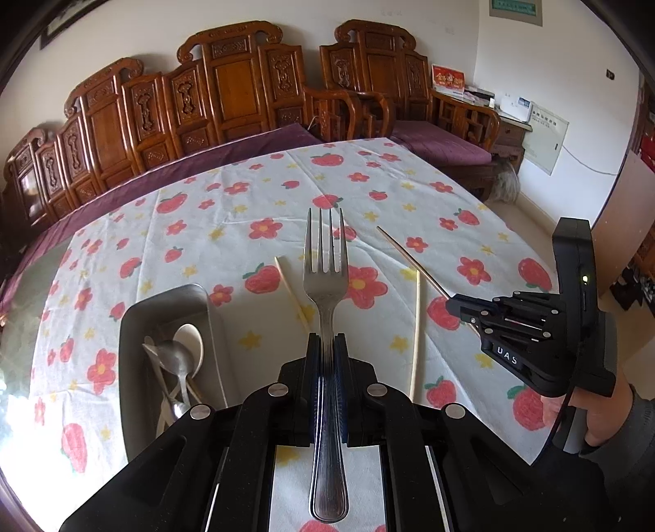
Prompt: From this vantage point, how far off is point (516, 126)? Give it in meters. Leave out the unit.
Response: 1.010

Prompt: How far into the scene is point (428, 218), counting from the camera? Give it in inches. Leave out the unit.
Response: 16.1

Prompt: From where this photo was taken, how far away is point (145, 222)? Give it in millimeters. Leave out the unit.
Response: 433

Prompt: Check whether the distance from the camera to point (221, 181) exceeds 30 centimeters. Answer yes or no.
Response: yes

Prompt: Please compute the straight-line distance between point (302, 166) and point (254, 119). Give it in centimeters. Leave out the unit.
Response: 76.0

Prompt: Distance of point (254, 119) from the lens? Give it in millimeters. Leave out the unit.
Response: 1012

